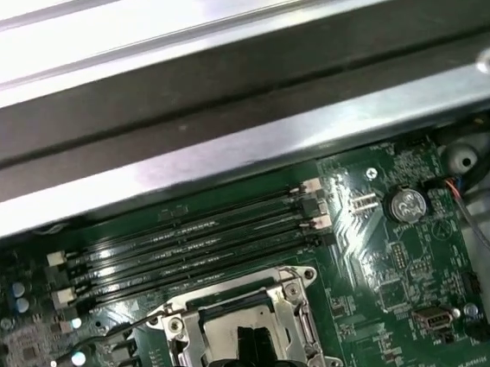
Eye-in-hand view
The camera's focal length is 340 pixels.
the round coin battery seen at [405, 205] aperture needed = 1 in
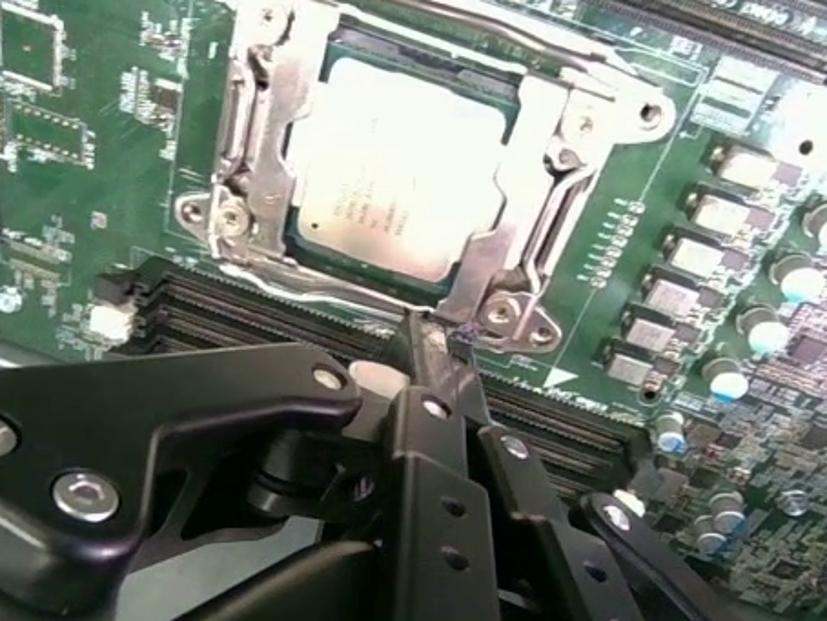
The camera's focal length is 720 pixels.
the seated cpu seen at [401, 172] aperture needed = 2 in
